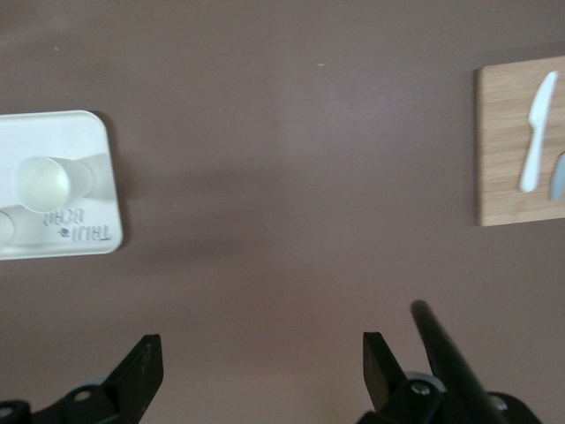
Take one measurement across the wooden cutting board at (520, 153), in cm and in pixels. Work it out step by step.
Physical span: about 23.7 cm
Endpoints: (520, 63), (520, 222)
Span in pixels = 222 - 63 = 159 px
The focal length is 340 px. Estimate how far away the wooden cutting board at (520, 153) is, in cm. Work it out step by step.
Distance from the camera = focal length * physical span / span in pixels = 340 * 23.7 / 159 = 50.7 cm
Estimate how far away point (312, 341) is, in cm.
58.5
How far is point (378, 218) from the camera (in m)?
0.543
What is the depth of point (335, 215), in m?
0.542
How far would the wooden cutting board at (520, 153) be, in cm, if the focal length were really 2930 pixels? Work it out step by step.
Distance from the camera = focal length * physical span / span in pixels = 2930 * 23.7 / 159 = 436.7 cm
